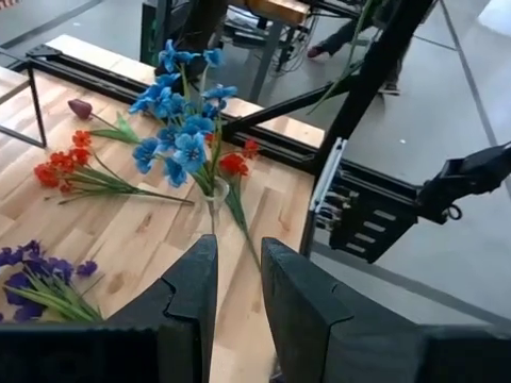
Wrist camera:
How far is the bloom seen at column 175, row 171 from my fingertips? Report lengths in meters. Roughly is fine.
0.23
Should the jaws be shifted right to match up with the blue flower seen at column 190, row 154? Reply YES or NO.
NO
Compute the distance along the gripper's forward axis from the finger tips to the blue flower seen at column 190, row 154. Report lengths in meters. Roughly is fine.
0.21
